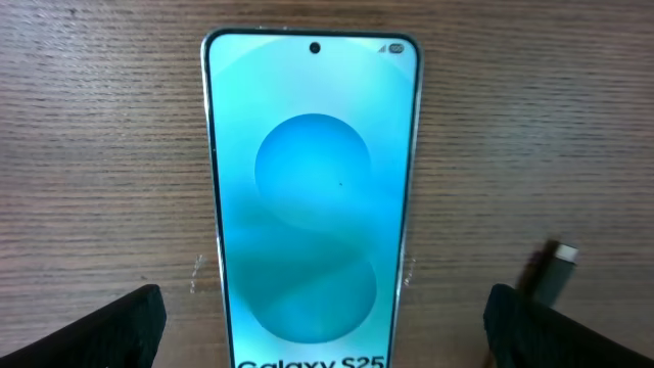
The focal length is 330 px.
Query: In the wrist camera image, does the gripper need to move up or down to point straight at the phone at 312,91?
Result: Up.
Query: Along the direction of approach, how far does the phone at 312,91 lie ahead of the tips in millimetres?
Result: 43 mm.
